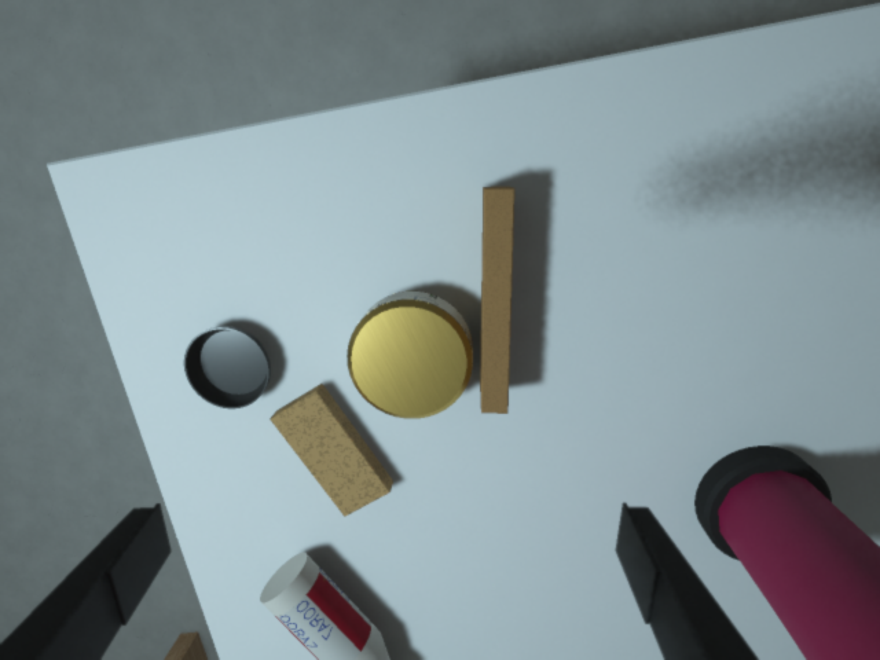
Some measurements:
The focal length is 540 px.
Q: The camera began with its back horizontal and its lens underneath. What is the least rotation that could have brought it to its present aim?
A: approx. 16°
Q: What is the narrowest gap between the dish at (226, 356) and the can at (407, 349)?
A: approx. 6 cm
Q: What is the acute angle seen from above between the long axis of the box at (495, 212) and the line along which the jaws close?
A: approx. 90°
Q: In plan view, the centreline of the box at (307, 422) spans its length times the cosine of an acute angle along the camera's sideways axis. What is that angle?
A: approx. 57°
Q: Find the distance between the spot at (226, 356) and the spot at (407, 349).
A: approx. 14 cm
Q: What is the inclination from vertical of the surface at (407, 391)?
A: approx. 90°
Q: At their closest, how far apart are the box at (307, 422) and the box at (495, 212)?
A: approx. 10 cm
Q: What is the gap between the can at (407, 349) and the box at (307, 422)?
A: approx. 3 cm
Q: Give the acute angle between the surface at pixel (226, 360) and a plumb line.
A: approx. 90°
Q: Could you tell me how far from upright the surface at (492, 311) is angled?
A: approx. 90°
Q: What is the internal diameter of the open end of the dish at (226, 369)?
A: approx. 6 cm
